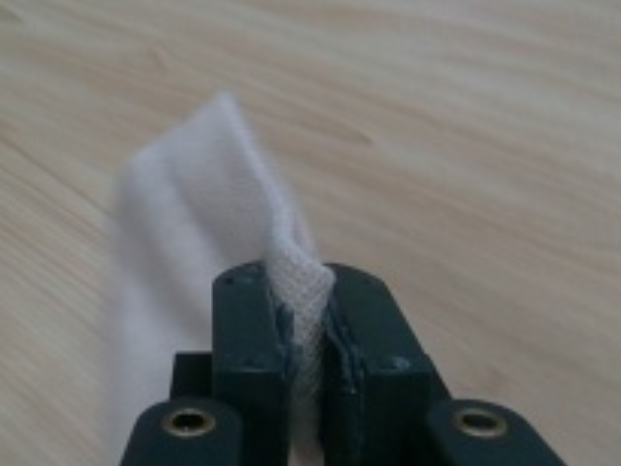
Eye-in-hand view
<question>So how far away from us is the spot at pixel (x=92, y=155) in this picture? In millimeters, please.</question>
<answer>About 235 mm.</answer>
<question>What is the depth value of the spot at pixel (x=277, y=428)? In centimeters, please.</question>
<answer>About 7.5 cm.</answer>
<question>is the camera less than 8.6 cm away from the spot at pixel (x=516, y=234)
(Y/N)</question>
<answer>N.</answer>
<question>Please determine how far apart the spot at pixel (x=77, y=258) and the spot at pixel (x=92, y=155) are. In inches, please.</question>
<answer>About 1.8 in.</answer>
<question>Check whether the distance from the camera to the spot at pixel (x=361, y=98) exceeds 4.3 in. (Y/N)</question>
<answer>Y.</answer>
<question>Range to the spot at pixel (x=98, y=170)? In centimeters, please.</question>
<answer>About 23.0 cm.</answer>
